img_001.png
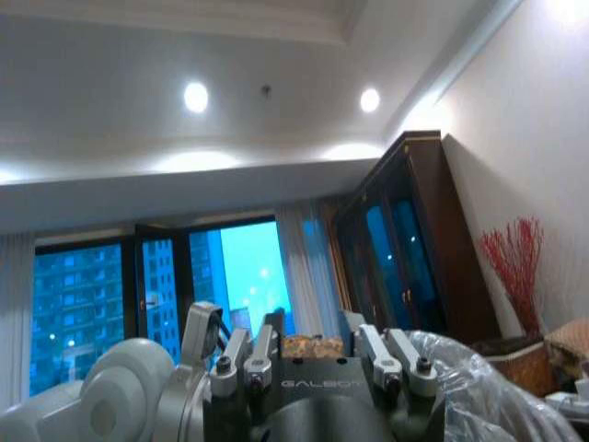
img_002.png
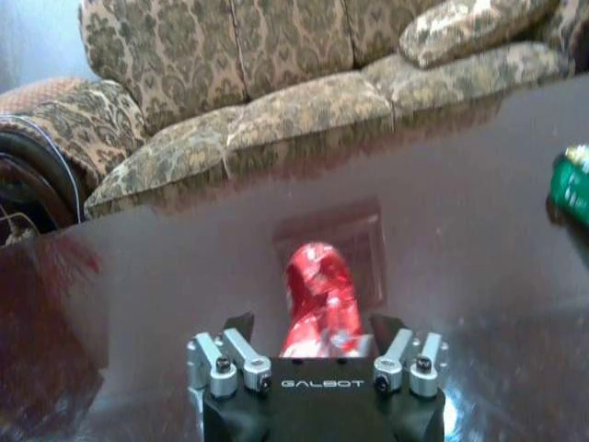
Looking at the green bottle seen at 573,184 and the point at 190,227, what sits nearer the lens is the green bottle seen at 573,184.
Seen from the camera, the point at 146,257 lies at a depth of 48 cm.
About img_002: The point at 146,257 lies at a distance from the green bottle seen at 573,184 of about 56 cm.
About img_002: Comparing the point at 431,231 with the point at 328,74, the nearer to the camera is the point at 431,231.
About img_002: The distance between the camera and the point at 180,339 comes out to 32 cm.
